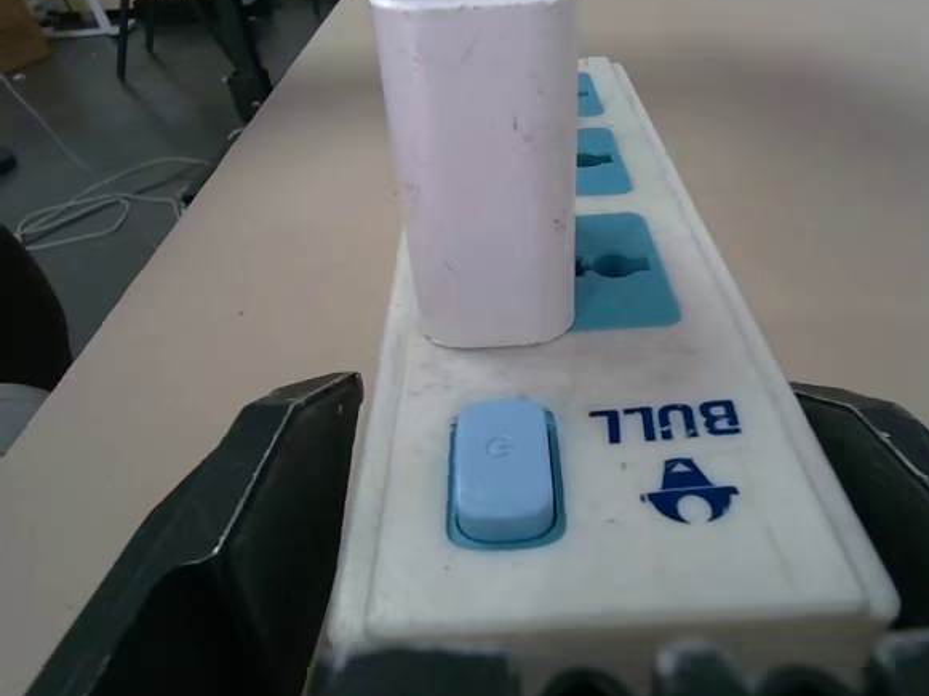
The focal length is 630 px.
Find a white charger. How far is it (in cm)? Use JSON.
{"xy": [480, 157], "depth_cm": 7.1}
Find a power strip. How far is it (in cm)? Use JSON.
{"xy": [672, 432], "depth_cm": 7.5}
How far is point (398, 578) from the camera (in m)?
0.063
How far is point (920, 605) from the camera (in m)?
0.063
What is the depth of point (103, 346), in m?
0.151
